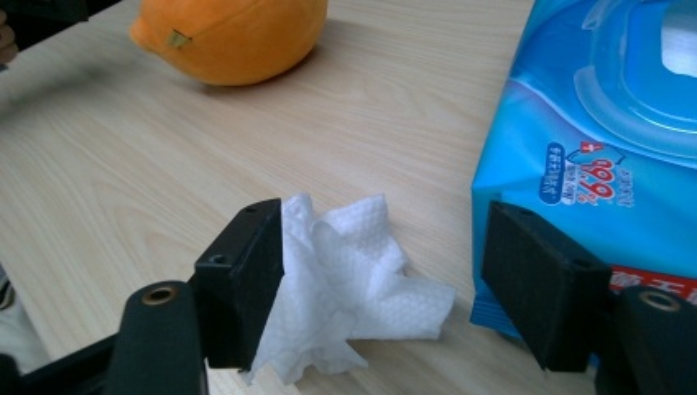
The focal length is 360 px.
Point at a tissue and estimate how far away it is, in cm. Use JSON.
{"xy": [337, 308], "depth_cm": 13.4}
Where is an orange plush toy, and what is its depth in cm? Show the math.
Position in the image: (234, 41)
Opposite edges: (137, 42), (314, 42)
Span in the image = 314 - 137 = 177 px
Actual span ≈ 13.2 cm
Distance = focal length · actual span / span in the image = 360 · 13.2 / 177 = 26.8 cm
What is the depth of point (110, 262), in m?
0.205
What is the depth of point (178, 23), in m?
0.239
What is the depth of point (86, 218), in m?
0.234
